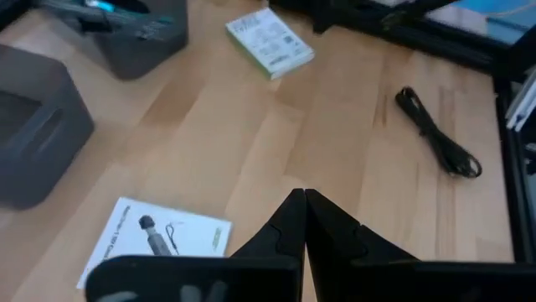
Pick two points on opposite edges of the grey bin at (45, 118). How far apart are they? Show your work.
Physical span ≈ 13.7 cm
Opposite edges: (46, 58), (46, 195)
Span in pixels = 195 − 58 = 137 px
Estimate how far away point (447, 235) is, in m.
0.312
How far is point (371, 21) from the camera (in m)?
0.457
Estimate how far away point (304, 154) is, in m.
0.340
